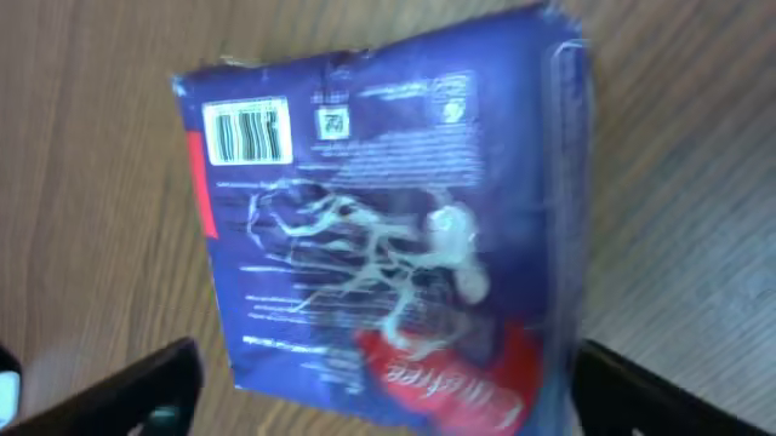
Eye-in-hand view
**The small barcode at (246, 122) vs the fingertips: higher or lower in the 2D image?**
Higher

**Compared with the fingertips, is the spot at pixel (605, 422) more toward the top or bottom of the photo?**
Bottom

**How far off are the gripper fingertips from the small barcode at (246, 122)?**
Around 9.5 cm

